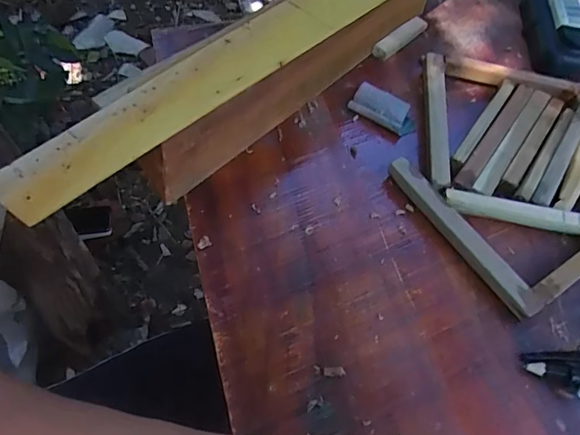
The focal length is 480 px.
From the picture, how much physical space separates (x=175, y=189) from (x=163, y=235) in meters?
1.043

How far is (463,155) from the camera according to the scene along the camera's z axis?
0.320 meters

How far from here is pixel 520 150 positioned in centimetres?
33.1

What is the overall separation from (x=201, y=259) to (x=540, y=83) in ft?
0.964

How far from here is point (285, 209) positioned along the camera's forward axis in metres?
0.301

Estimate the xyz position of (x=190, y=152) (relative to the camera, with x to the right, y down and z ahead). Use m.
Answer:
(-0.058, -0.038, 0.276)

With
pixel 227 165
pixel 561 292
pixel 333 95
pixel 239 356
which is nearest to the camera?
pixel 239 356

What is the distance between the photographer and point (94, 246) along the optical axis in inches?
47.99

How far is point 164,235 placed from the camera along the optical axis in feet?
4.240

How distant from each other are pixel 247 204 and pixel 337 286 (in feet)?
0.252

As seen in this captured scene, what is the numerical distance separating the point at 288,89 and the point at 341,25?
0.054m

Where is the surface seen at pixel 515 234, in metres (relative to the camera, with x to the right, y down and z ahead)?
(0.145, 0.011, 0.306)

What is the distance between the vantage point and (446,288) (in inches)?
11.00

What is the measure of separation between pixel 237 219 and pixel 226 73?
0.086 m

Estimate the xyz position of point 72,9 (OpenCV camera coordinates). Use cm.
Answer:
(-81.7, -78.1, 178.5)

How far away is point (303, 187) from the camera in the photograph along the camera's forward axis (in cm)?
31.0

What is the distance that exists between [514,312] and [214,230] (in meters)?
0.180

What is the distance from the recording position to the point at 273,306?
264mm

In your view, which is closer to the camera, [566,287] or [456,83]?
[566,287]

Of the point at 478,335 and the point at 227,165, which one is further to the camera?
the point at 227,165

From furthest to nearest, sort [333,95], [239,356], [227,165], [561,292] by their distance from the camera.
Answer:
1. [333,95]
2. [227,165]
3. [561,292]
4. [239,356]

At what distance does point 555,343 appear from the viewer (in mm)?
266

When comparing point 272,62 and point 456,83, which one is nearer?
point 272,62
